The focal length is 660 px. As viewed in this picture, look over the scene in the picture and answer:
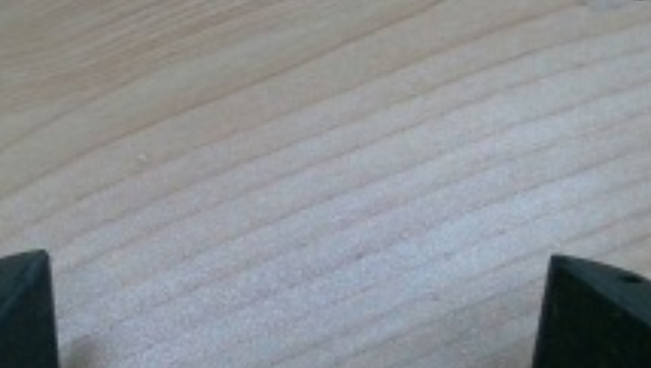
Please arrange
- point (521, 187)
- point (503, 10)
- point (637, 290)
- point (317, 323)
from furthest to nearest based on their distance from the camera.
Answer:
point (503, 10), point (521, 187), point (317, 323), point (637, 290)

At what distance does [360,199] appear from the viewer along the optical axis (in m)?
0.128

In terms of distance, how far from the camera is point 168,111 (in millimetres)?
134

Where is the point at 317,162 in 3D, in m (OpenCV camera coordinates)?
(-0.002, -0.004, 0.132)

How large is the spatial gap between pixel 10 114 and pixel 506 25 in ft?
0.357

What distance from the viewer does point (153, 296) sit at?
112mm

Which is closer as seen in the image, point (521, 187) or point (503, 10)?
point (521, 187)

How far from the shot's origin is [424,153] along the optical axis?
136 mm

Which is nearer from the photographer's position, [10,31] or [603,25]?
[10,31]

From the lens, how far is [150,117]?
13.2 centimetres

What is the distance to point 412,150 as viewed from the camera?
136mm

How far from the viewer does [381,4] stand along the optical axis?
0.157 metres

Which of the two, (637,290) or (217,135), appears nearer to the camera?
(637,290)

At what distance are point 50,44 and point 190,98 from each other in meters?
0.034

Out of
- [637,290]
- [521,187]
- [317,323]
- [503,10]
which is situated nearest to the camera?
[637,290]

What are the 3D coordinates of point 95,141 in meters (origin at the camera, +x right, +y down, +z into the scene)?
(-0.046, -0.009, 0.127)

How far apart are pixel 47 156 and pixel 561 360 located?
0.316 feet

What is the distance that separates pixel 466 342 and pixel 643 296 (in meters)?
0.038

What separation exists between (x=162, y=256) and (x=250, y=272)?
0.64 inches

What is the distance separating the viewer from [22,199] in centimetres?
11.9

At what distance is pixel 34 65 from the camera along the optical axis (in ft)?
0.446

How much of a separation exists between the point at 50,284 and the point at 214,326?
0.034 metres

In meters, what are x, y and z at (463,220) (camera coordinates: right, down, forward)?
(0.025, 0.007, 0.129)
